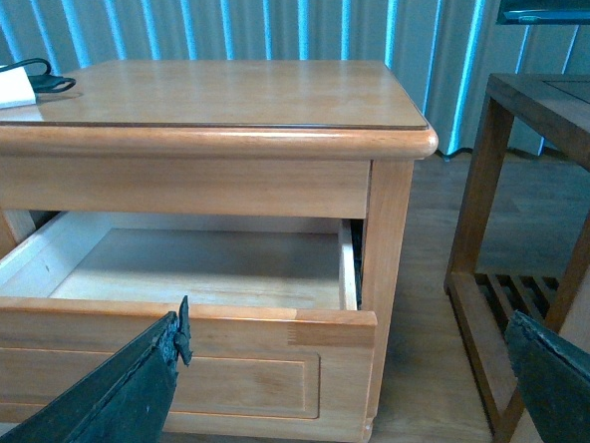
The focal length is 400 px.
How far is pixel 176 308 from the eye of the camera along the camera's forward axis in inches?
11.07

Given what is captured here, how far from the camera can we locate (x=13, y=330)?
0.976ft

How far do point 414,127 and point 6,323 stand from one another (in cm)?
35.2

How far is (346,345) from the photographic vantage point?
277 mm

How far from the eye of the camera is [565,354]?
0.078 meters

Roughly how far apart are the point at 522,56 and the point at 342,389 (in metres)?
1.565

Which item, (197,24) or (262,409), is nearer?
(262,409)

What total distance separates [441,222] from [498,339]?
0.524 metres

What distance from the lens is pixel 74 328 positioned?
29.1 centimetres

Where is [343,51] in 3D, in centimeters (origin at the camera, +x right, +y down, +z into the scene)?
(18.5, -65.0, 152.6)

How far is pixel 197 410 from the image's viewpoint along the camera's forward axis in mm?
327

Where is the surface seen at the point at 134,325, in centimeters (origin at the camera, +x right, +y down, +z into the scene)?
(-11.6, 7.5, 28.4)

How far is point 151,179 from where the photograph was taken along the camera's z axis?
372 millimetres

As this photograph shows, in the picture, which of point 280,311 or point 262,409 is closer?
point 280,311

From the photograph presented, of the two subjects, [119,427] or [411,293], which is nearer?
[119,427]

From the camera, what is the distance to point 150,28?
5.114 ft

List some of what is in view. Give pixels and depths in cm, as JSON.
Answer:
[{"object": "drawer", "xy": [264, 315], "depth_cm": 27.4}, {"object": "darker wooden frame table", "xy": [562, 119], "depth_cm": 43.8}]

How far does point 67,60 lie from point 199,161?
1638mm
